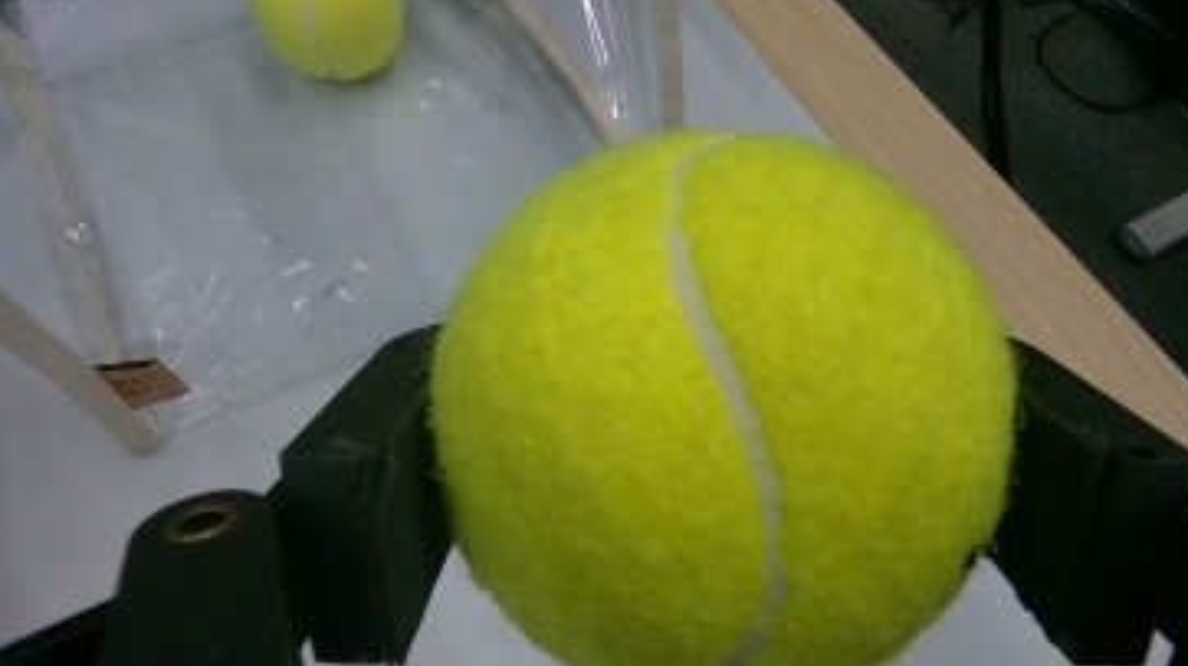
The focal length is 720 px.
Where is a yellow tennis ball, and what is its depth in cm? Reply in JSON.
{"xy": [723, 382], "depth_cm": 6.3}
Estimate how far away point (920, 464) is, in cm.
6.5
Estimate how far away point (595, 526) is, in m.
0.064
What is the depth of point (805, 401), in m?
0.063
